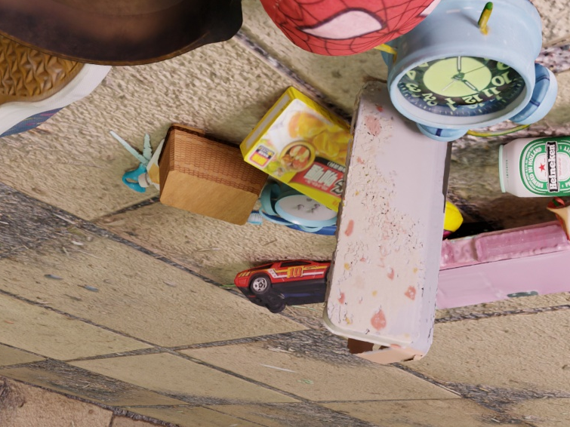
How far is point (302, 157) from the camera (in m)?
0.639
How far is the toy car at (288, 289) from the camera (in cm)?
97.6
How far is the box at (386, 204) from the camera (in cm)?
57.6
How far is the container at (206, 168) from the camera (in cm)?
70.0
